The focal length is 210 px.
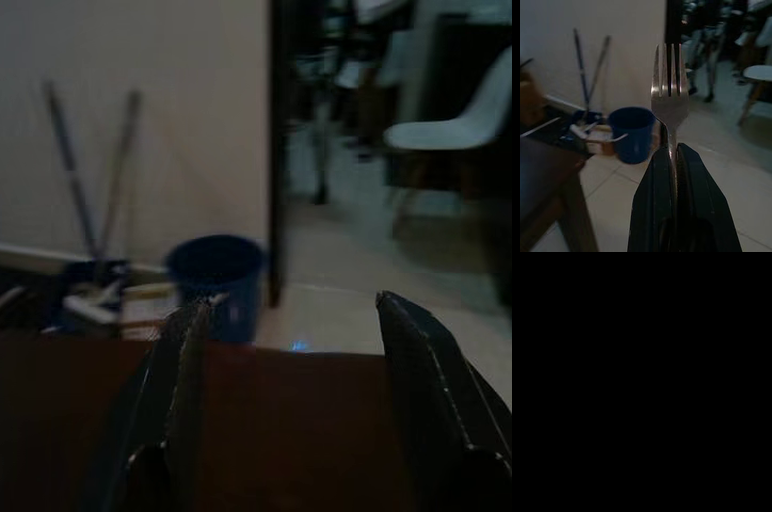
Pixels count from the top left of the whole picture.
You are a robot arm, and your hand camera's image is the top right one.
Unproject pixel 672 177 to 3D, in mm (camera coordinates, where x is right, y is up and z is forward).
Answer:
(10, -19, 79)

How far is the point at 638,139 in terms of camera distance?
110.5cm

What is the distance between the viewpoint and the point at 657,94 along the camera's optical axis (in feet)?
0.399

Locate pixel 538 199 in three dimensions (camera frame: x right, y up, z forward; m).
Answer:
(-0.142, -0.097, 0.282)

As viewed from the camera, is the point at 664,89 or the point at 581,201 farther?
the point at 581,201

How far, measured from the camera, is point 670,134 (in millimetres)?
113

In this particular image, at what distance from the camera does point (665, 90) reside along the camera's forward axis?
0.400 feet

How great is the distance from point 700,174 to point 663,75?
6.7cm

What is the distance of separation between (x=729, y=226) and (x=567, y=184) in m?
0.300

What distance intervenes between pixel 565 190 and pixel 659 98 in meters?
0.265

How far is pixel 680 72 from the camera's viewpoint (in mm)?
126

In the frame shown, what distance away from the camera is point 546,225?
12.35 inches

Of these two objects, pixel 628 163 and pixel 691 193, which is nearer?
pixel 691 193

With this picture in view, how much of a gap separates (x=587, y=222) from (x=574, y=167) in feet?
0.470

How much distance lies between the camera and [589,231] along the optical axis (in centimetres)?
42.2

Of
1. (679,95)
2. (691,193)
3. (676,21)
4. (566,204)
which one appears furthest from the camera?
(676,21)

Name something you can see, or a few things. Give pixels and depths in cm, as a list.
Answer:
- fork (669, 99): 12.0 cm

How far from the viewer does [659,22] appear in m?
0.969
